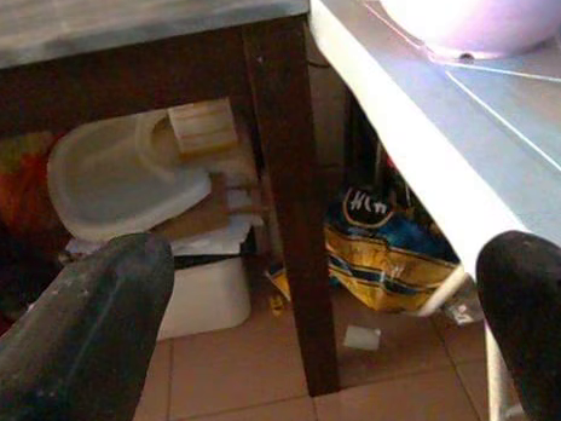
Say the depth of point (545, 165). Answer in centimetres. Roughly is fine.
approximately 19 centimetres

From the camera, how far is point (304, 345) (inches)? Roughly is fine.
approximately 31 inches

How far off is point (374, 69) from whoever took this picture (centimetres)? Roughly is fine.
approximately 30 centimetres

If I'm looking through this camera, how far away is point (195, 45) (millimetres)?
approximately 468 millimetres

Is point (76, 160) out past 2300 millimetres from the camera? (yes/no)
no

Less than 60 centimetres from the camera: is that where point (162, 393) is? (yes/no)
no

